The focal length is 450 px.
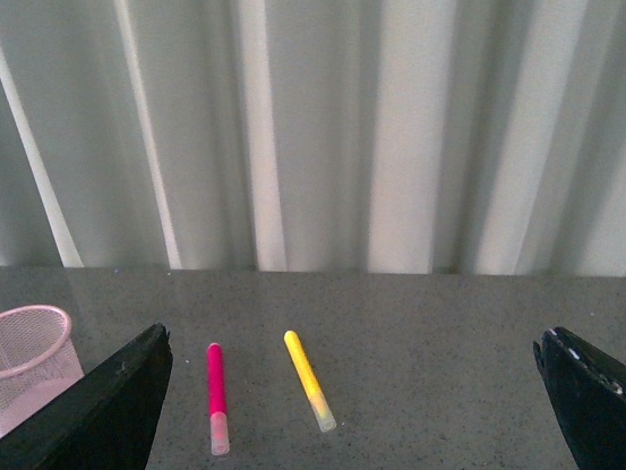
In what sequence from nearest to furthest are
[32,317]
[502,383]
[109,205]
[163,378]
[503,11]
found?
[163,378], [32,317], [502,383], [503,11], [109,205]

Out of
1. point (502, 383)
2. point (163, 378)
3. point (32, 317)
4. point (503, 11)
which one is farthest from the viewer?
point (503, 11)

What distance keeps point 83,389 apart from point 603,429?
3.61 inches

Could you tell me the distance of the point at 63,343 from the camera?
0.375 m

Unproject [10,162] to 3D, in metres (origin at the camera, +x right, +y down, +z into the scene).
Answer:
(-0.424, -0.102, 0.624)

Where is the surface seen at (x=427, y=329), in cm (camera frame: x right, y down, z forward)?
(13.8, 11.4, 54.4)

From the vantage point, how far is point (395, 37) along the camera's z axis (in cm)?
50.5

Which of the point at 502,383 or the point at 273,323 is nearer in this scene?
the point at 502,383

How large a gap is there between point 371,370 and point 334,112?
317 millimetres

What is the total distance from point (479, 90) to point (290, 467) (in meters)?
0.481

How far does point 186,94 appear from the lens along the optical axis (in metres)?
0.556

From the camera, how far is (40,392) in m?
0.370

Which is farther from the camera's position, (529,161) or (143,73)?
(529,161)

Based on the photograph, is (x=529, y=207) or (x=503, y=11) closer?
(x=503, y=11)

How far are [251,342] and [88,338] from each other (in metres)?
0.199

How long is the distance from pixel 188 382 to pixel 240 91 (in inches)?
13.63

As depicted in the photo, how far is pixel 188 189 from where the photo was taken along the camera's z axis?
613mm

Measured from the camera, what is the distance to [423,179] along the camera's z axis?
582 mm

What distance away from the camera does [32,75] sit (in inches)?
20.54

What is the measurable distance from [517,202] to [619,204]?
14.7 centimetres

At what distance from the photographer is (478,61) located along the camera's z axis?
547mm

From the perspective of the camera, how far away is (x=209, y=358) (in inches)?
19.23

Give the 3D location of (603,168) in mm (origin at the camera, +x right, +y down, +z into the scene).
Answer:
(391, -90, 604)
